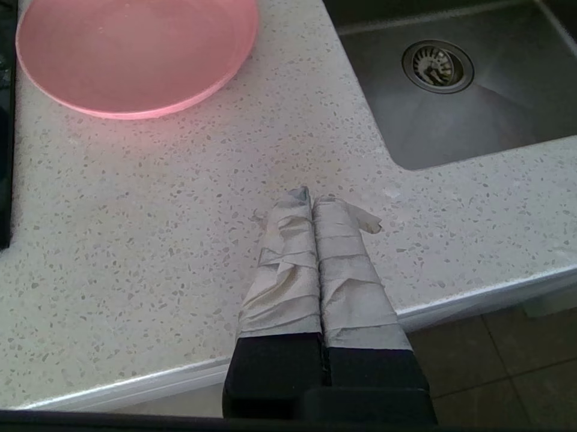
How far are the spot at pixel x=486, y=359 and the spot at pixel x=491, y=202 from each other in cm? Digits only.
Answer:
92.8
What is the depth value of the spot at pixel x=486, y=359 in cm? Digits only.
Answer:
106.0
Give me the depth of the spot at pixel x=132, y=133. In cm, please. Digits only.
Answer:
30.9
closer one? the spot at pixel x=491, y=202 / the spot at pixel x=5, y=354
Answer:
spot at pixel x=5, y=354
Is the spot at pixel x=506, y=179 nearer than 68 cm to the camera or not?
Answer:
Yes
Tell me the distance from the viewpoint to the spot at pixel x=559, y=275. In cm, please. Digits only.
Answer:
29.0
